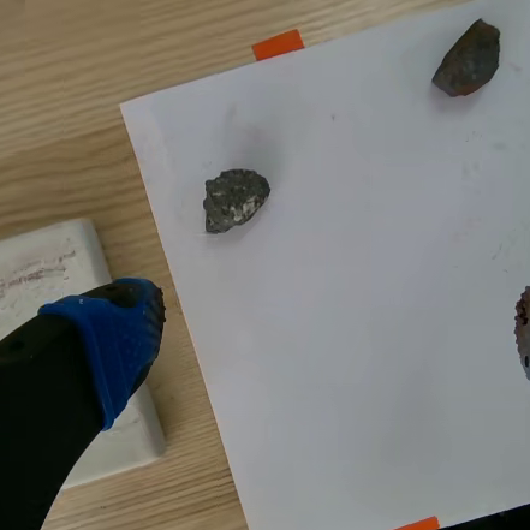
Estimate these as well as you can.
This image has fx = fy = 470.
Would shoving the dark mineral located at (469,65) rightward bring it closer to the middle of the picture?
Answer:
no
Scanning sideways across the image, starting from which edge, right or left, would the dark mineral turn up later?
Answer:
left
